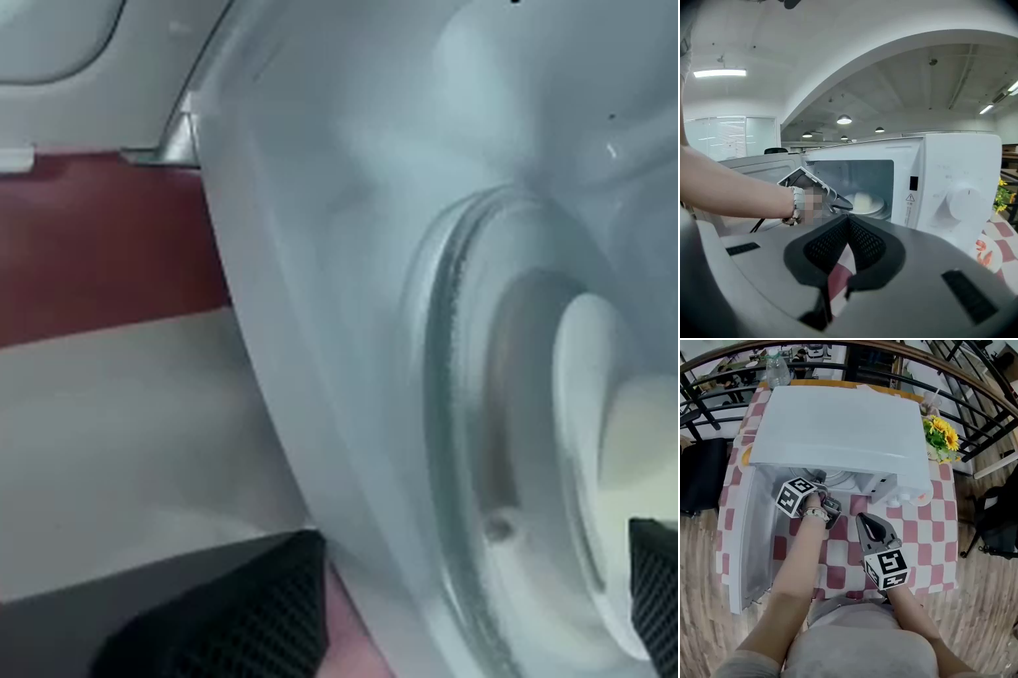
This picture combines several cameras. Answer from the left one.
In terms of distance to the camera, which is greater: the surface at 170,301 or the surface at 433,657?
The surface at 170,301.
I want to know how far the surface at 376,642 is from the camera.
Approx. 9.0 cm.
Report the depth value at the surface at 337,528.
Approx. 8.8 cm.
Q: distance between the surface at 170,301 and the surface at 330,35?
Approx. 8.0 cm.
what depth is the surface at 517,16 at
Approx. 9.1 cm.
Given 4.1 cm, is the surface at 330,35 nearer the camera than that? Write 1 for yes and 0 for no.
0
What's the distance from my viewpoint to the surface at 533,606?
Approx. 8.9 cm.
